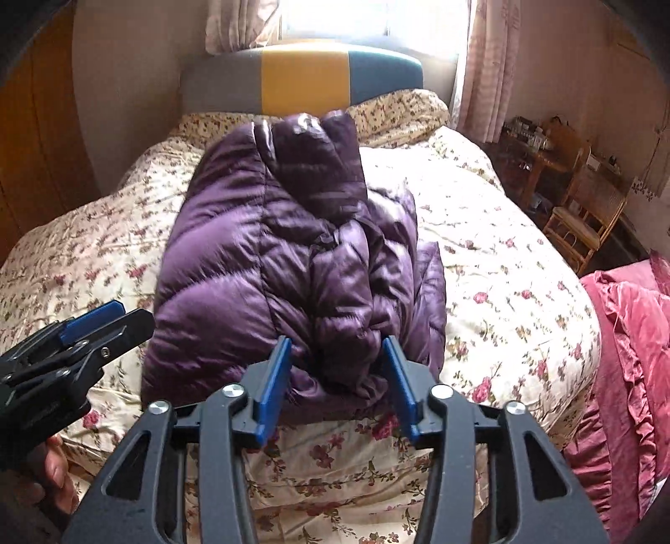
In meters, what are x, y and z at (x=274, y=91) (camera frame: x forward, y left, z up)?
(0.847, 0.253, 0.797)

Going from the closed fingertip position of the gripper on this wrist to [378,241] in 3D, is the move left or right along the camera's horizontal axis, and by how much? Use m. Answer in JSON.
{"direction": "right", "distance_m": 0.030}

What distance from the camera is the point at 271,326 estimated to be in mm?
142

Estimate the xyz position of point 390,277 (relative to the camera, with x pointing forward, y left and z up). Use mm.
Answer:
(161, -36, 2)

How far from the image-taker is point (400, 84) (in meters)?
0.92

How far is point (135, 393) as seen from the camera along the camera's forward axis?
0.566 feet

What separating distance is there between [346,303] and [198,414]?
3.56 inches

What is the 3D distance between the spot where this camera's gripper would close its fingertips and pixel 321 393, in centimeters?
2.9

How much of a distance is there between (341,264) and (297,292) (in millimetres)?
32

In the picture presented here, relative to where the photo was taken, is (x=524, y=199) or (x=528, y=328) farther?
(x=524, y=199)

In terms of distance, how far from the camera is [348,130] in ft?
0.66

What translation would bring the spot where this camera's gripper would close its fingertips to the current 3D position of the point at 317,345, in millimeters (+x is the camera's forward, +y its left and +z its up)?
(13, 11, 0)

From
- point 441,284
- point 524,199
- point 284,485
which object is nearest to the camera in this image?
point 284,485

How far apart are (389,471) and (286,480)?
0.277 feet

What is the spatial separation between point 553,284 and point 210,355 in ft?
1.52

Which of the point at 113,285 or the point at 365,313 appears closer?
the point at 365,313

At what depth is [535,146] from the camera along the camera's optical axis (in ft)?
3.62

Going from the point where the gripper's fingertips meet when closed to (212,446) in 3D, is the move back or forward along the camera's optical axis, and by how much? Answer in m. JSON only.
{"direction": "back", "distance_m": 0.079}

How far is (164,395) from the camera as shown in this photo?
12.7 cm

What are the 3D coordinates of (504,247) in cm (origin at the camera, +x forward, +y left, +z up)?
(36.3, -28.8, 5.5)

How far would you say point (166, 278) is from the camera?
6.12 inches

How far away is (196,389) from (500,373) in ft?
0.89

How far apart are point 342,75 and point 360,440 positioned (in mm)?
1230

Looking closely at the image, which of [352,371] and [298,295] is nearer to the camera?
[352,371]

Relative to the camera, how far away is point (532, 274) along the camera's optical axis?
0.32 m

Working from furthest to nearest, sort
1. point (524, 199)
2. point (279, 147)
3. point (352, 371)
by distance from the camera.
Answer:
point (524, 199)
point (279, 147)
point (352, 371)

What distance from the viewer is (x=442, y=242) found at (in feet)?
1.17
